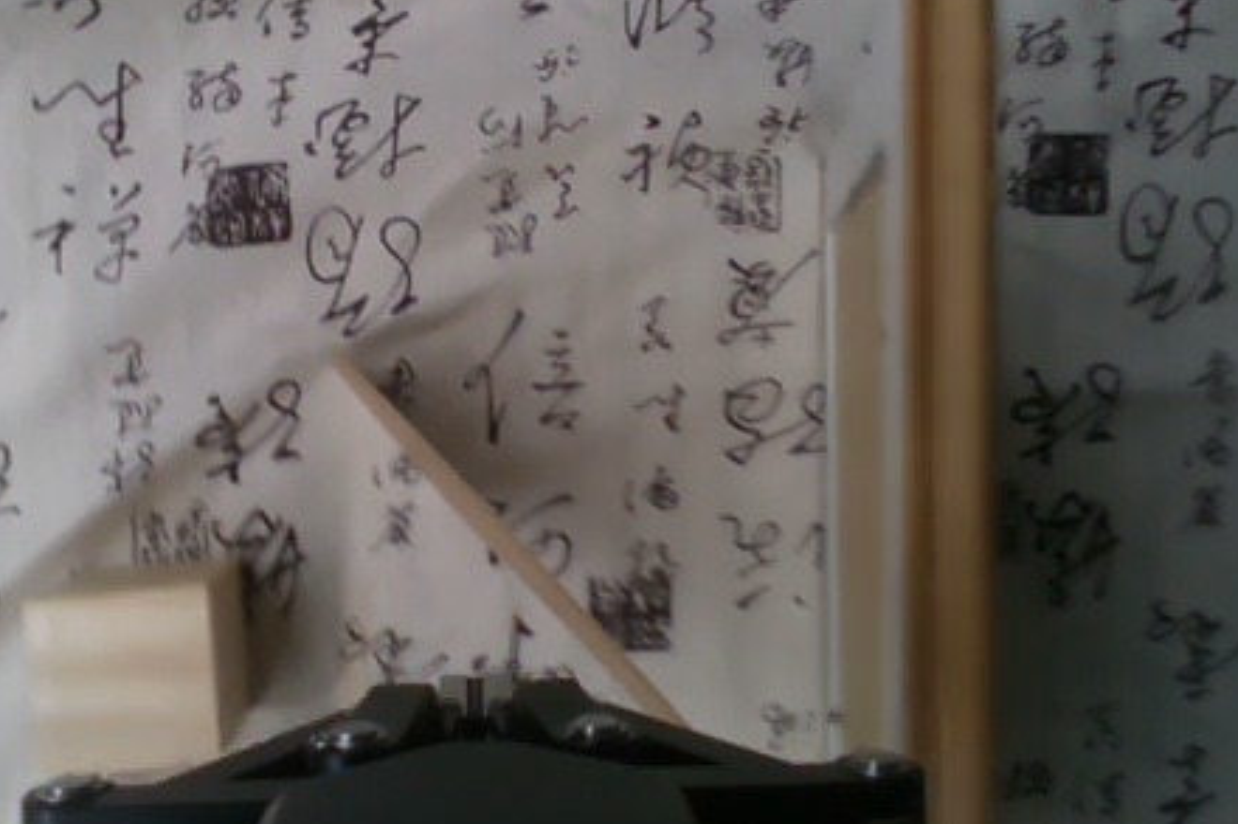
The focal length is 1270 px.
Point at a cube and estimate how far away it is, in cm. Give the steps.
Pixel: (136, 631)
Opposite edges: (33, 679), (243, 661)
Span in the image = √((243 − 33)² + (679 − 661)²) = 211 px
Real span ≈ 6.8 cm
Distance from the camera = focal length × real span / span in the image = 1270 × 6.8 / 211 = 40.9 cm
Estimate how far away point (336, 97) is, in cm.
46.5
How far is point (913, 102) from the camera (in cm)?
22.8
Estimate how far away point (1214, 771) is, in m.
0.476
